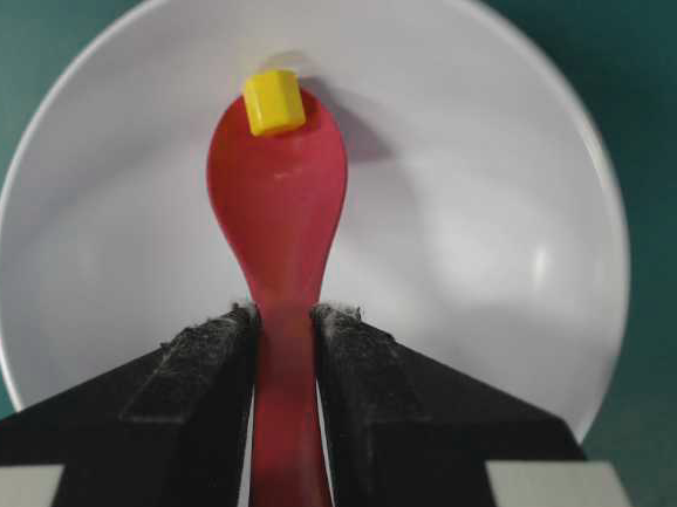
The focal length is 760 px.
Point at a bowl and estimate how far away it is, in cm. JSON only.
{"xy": [490, 234], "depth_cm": 21.4}
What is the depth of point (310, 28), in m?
0.19
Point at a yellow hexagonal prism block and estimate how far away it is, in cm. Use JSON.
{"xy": [275, 102], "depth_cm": 19.2}
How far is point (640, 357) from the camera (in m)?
0.23
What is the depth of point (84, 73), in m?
0.19
